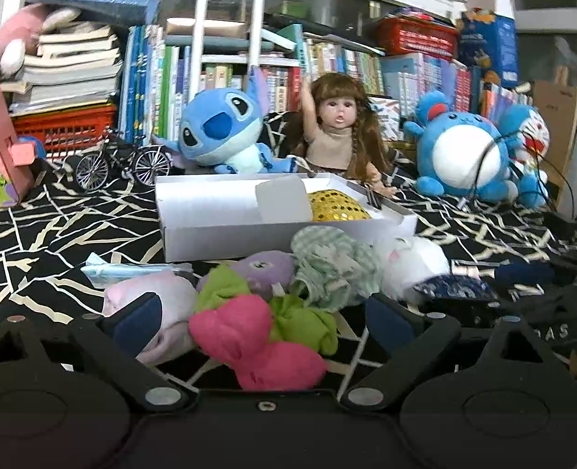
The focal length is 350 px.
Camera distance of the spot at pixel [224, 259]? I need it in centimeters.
It's 33.7 centimeters away.
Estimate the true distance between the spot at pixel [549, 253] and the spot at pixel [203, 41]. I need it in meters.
Around 0.711 meters, point to point.
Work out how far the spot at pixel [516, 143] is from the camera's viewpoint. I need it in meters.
Its depth is about 0.620 meters.
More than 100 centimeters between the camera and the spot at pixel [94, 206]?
no
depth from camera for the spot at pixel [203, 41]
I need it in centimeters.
The camera is 58.2 centimeters from the spot at pixel [203, 41].
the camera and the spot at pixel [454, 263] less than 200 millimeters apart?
no
